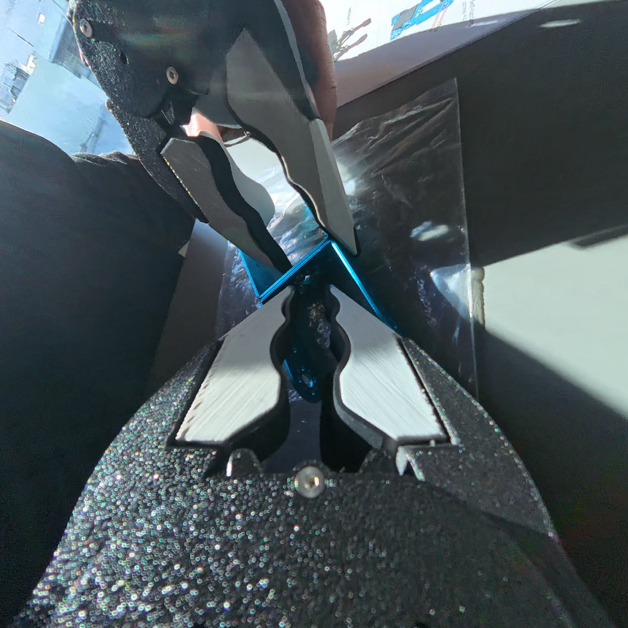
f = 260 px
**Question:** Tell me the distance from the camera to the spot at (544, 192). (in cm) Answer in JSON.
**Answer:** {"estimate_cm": 11.0}

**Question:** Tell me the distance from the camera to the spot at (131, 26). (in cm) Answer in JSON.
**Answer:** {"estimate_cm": 10.9}

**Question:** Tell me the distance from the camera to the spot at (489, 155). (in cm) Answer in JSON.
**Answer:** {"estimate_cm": 12.5}

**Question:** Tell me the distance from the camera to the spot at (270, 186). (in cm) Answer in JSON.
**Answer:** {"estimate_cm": 20.8}

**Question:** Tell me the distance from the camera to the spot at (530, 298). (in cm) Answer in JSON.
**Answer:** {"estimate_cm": 10.6}

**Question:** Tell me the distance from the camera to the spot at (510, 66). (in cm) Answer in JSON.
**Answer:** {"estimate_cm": 12.8}

